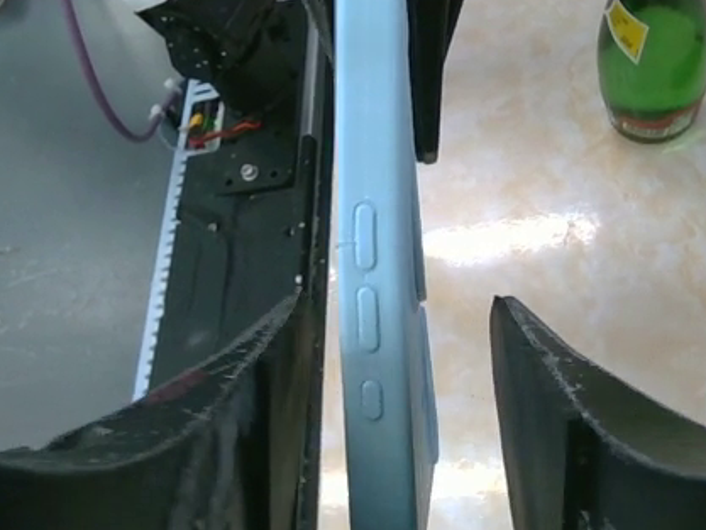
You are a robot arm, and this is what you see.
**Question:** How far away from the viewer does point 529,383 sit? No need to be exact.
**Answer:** 10 cm.

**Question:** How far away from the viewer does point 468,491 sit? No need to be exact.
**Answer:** 40 cm.

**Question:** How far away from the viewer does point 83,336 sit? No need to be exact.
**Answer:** 55 cm.

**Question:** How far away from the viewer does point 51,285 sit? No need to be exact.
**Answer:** 58 cm.

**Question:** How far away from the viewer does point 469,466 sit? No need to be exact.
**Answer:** 40 cm.

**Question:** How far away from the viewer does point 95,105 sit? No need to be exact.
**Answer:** 66 cm.

